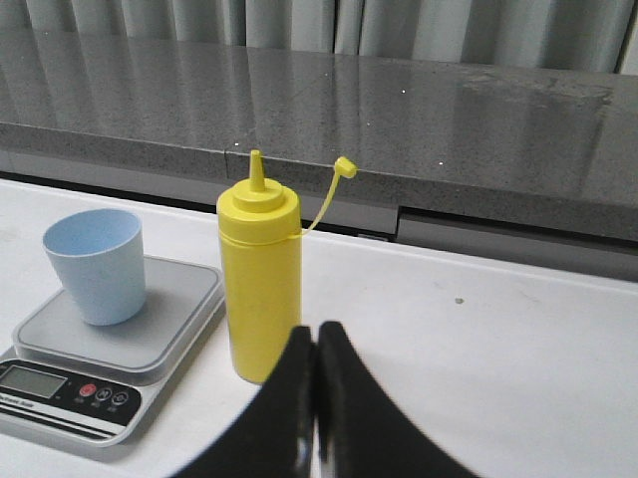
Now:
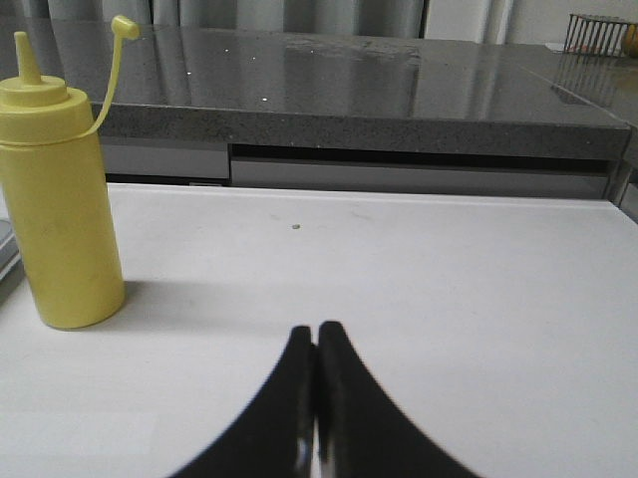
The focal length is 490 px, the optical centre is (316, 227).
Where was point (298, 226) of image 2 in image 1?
[461, 300]
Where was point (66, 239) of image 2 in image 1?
[266, 316]
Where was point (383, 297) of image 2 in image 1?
[549, 405]
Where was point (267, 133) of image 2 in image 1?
[440, 200]
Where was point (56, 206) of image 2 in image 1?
[263, 291]
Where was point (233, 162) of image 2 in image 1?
[402, 220]
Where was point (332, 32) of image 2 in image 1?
[514, 62]
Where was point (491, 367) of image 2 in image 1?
out of view
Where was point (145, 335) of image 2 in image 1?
hidden
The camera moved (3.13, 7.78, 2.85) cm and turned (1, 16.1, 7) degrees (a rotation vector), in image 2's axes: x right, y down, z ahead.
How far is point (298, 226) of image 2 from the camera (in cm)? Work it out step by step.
In image 1: (461, 300)
Lens distortion: small
With the camera's turn undone = (461, 300) rotated by (-1, -16.1, -7) degrees = (328, 296)
Disparity in y = 296 - 226 = 70 px
Pixels from centre = 296 - 227 = 69 px
Depth = (focal length * move down - pixels from centre * move ahead) / disparity = (490 * 7.78 - 69 * 2.85) / 70 = (3812.2 - 196.65) / 70 = 3615.55 / 70 = 51.7 cm
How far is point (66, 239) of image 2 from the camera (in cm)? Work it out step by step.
In image 1: (266, 316)
Lens distortion: small
With the camera's turn undone = (266, 316) rotated by (-1, -16.1, -7) degrees = (132, 346)
Disparity in y = 346 - 239 = 107 px
Pixels from centre = 346 - 227 = 119 px
Depth = (focal length * move down - pixels from centre * move ahead) / disparity = (490 * 7.78 - 119 * 2.85) / 107 = (3812.2 - 339.15) / 107 = 3473.05 / 107 = 32.5 cm
